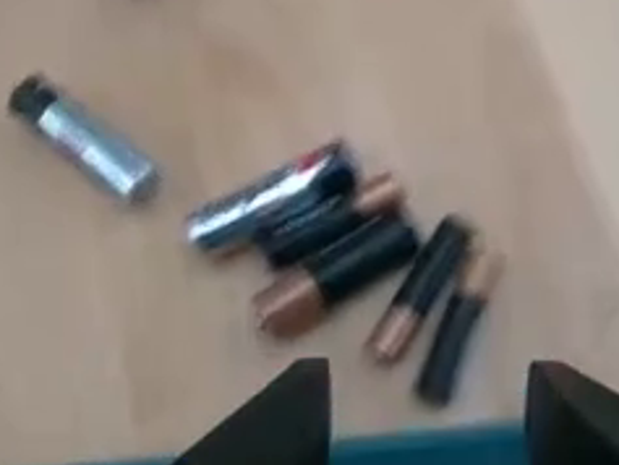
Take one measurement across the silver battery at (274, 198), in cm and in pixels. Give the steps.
Actual size ≈ 4.8 cm
Edges: (192, 239), (351, 160)
Apparent size = √((351 − 192)² + (239 − 160)²) = 178 px
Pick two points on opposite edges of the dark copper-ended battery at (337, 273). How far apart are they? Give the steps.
Actual size ≈ 4.8 cm
Edges: (259, 327), (408, 225)
Apparent size = √((408 − 259)² + (327 − 225)²) = 181 px
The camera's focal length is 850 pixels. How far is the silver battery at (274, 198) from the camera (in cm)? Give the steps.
Distance from the camera = focal length × actual size / apparent size = 850 × 4.8 / 178 = 22.9 cm
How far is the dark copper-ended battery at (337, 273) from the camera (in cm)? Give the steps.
Distance from the camera = focal length × actual size / apparent size = 850 × 4.8 / 181 = 22.5 cm
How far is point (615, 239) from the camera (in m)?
0.234
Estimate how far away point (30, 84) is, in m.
0.246
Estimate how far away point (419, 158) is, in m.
0.244
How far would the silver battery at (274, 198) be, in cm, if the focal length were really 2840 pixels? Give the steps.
Distance from the camera = focal length × actual size / apparent size = 2840 × 4.8 / 178 = 76.6 cm
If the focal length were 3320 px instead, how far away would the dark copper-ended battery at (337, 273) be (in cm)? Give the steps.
Distance from the camera = focal length × actual size / apparent size = 3320 × 4.8 / 181 = 88.0 cm
